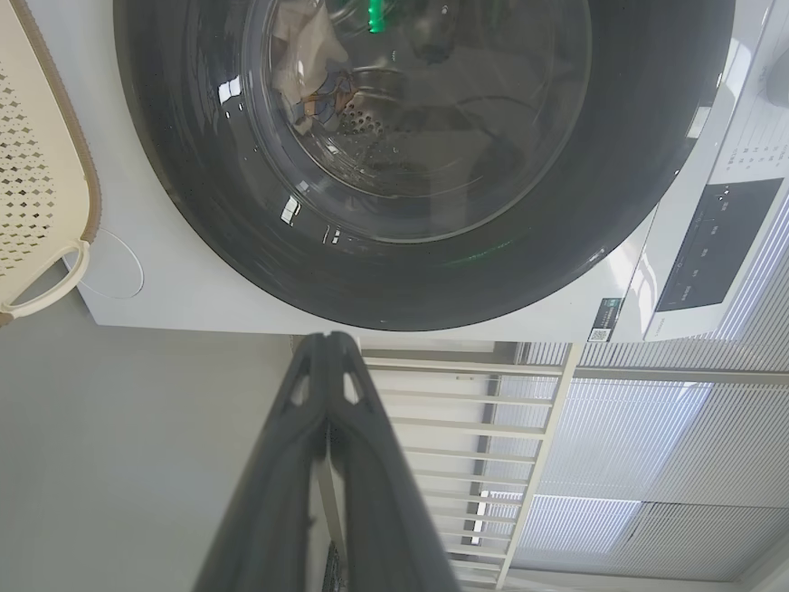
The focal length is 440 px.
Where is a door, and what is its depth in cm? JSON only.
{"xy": [186, 177], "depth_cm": 38.8}
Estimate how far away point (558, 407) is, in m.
1.193
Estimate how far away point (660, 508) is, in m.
1.657
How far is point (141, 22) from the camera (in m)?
0.328
